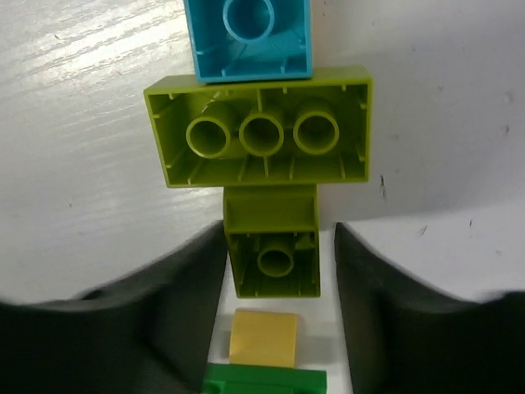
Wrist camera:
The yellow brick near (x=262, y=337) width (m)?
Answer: 0.033 m.
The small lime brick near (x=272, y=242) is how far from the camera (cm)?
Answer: 13.1 cm.
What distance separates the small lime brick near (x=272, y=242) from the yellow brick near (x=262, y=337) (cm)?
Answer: 7.6 cm.
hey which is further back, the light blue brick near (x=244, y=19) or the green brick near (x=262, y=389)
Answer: The green brick.
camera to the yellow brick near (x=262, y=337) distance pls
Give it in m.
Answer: 0.182 m.
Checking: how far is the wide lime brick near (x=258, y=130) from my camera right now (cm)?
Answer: 11.4 cm.
